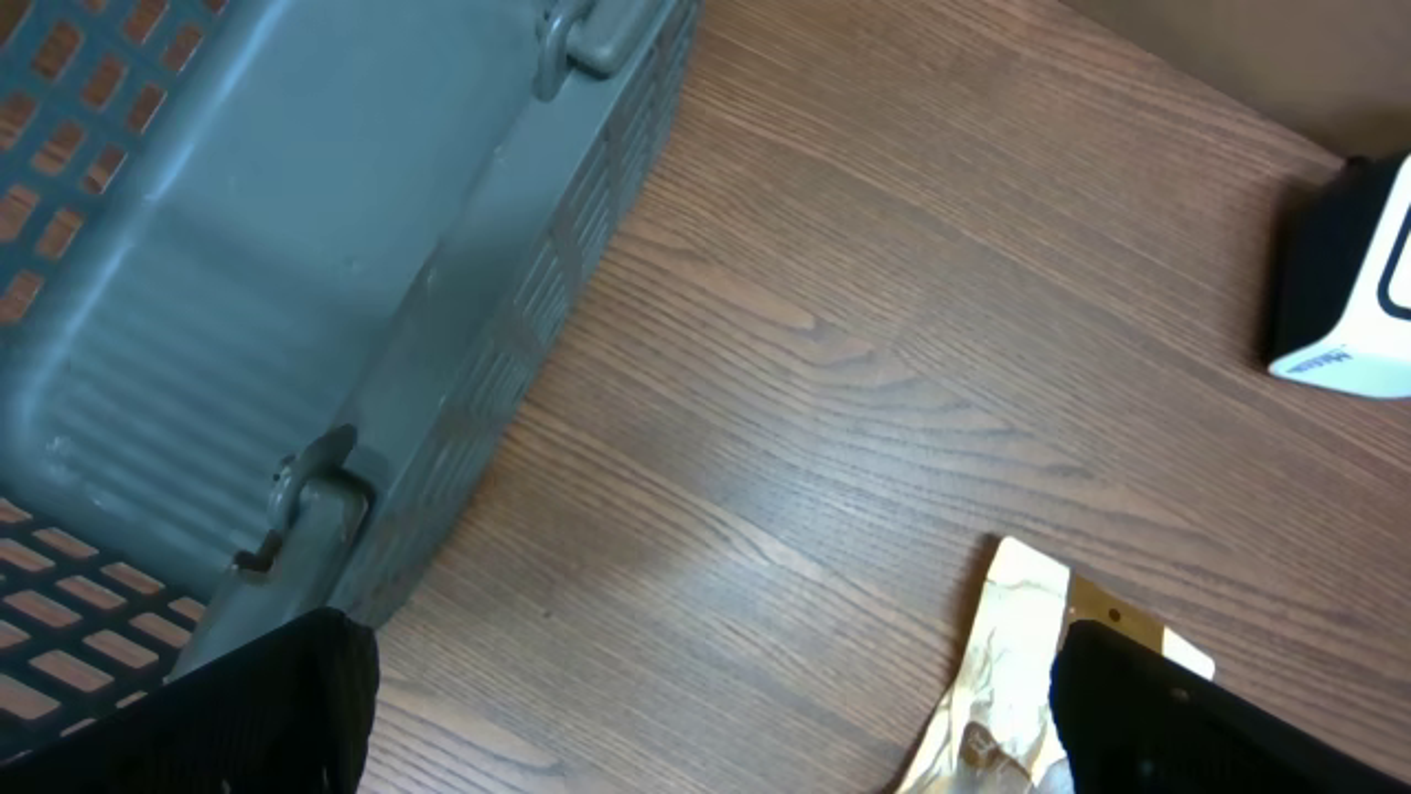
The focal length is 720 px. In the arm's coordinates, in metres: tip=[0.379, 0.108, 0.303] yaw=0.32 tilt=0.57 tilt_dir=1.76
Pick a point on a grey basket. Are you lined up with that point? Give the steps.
Grey basket: pixel (320, 179)
Going straight down, the gripper lands at: (661, 516)
Error right in the image: about -0.192 m
Error up in the image: about 0.185 m
Image right, in the arm's axes = (cos(yaw), sin(yaw)) = (cos(0.32), sin(0.32)) = (0.949, 0.315)
Image up, in the arm's axes = (-sin(yaw), cos(yaw)) = (-0.315, 0.949)
Move = error right * image right + error up * image up = -0.192 * (0.949, 0.315) + 0.185 * (-0.315, 0.949) = (-0.240, 0.115) m
New position = tip + move = (0.379, 0.108) + (-0.240, 0.115) = (0.139, 0.223) m
Length of the move = sqrt((-0.240)^2 + 0.115^2) = 0.266 m
Lined up (within 0.02 m)? 0.266 >= 0.02, so no
